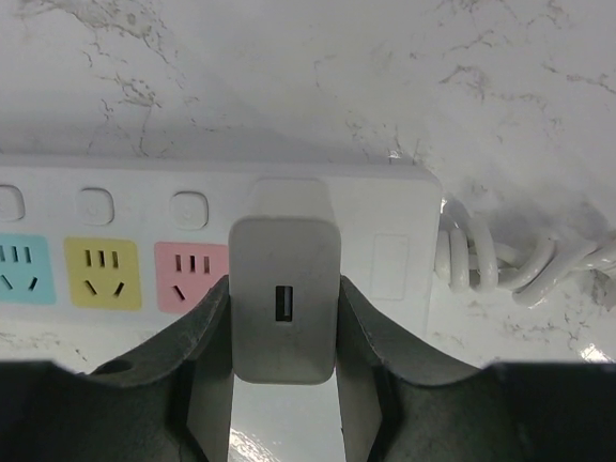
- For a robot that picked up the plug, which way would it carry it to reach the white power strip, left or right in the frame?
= right
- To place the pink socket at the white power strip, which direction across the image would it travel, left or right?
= right
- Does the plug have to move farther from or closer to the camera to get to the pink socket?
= farther
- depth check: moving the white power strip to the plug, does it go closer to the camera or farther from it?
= closer
